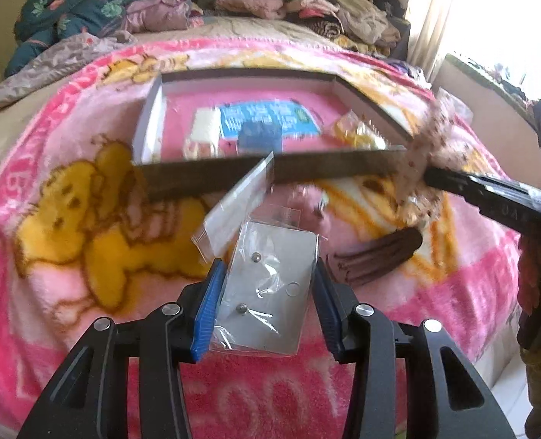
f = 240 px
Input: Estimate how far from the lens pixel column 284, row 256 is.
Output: Approx. 11 centimetres
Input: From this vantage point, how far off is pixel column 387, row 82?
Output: Approx. 52 centimetres
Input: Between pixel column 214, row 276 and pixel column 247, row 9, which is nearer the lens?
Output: Pixel column 214, row 276
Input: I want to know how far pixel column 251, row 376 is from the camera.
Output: Approx. 12 centimetres
